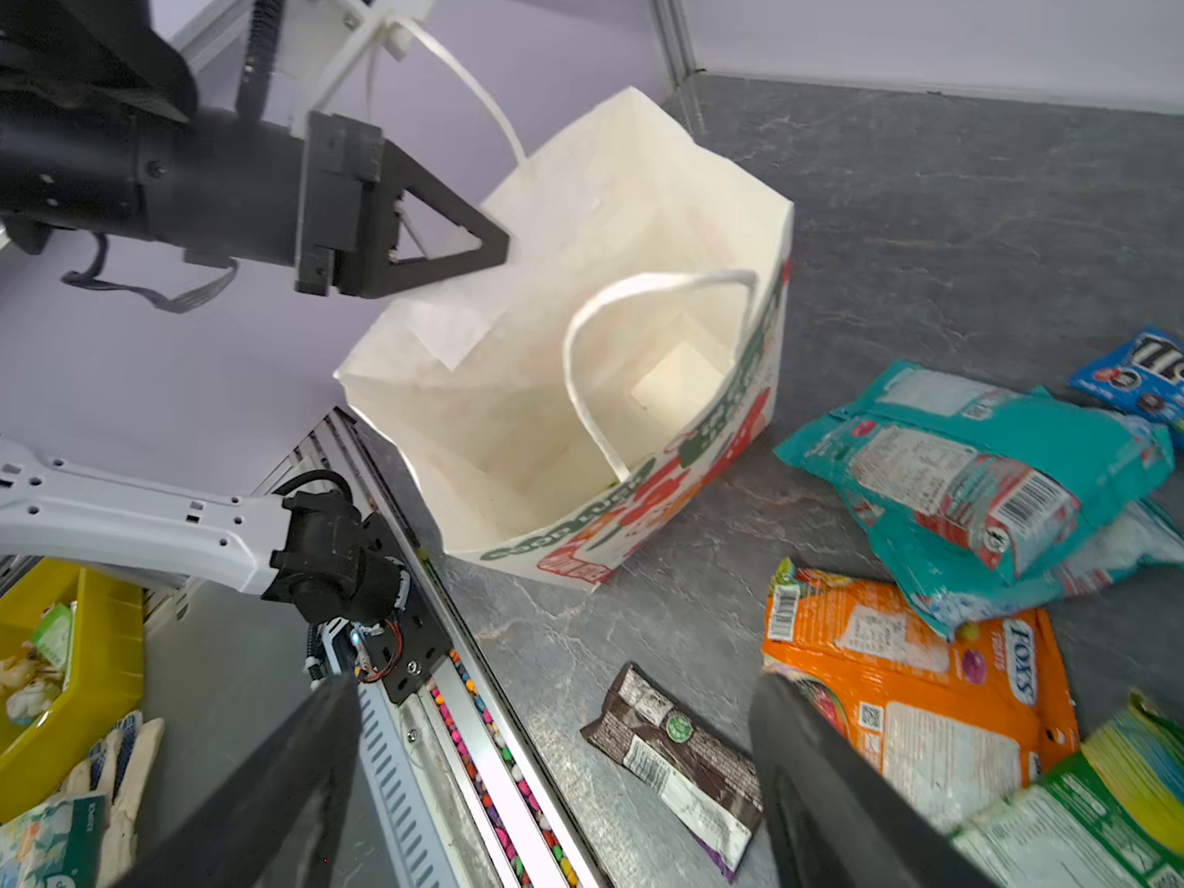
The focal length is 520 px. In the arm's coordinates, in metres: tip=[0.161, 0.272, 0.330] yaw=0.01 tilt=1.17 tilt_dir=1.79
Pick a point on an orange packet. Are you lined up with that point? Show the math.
Orange packet: at (961, 718)
Where the gripper would land, going straight down: (780, 791)
Gap right in the picture ~ 0.103 m
Gap up in the picture ~ 0.026 m
Picture right, in the arm's axes = (cos(yaw), sin(yaw)) = (cos(0.01), sin(0.01)) = (1.000, 0.010)
Picture up, in the arm's axes = (-sin(yaw), cos(yaw)) = (-0.010, 1.000)
Move = gap right * picture right + gap up * picture up = 0.103 * (1.000, 0.010) + 0.026 * (-0.010, 1.000) = (0.103, 0.027) m
Target = tip + move = (0.161, 0.272) + (0.103, 0.027) = (0.264, 0.299) m
Length of the move = sqrt(0.103**2 + 0.027**2) = 0.106 m
Lined up (within 0.02 m)? 0.106 >= 0.02, so no
